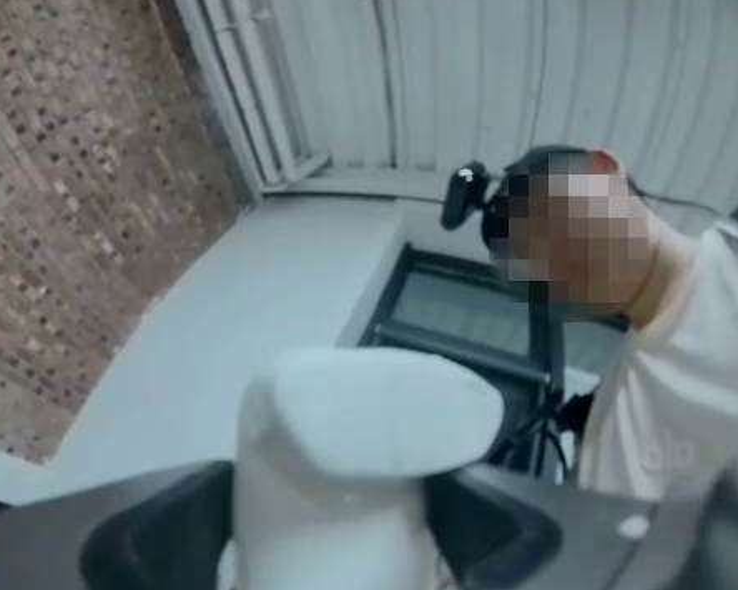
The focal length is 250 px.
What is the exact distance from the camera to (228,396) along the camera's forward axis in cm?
77.9

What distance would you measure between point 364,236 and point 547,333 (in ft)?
3.69

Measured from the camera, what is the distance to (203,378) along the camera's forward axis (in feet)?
2.76

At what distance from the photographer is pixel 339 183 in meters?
1.73

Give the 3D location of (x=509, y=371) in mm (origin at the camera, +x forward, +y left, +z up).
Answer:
(1085, -668, -335)

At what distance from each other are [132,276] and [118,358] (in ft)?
1.55

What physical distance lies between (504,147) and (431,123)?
1.513 ft

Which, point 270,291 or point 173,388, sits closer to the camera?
point 173,388

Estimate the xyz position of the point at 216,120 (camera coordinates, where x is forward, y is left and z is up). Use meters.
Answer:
(1.380, 0.960, 1.230)

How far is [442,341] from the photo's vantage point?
1.21 m

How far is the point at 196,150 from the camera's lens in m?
1.30

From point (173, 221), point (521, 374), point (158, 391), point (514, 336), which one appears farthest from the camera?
point (514, 336)

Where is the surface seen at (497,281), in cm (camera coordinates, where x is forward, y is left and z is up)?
(169.8, -89.1, 11.0)

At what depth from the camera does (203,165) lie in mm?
1374

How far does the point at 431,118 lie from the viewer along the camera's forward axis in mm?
1456

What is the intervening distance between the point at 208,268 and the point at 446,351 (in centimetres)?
145.3

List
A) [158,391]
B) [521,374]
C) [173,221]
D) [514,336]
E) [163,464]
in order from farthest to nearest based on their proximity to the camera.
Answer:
[514,336], [173,221], [521,374], [158,391], [163,464]

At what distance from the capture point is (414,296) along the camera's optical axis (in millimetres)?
1769

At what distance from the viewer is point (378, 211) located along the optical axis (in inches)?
62.57

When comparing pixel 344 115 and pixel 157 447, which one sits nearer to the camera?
pixel 157 447

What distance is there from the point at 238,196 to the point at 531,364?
7.058ft

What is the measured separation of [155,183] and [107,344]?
95.5 cm
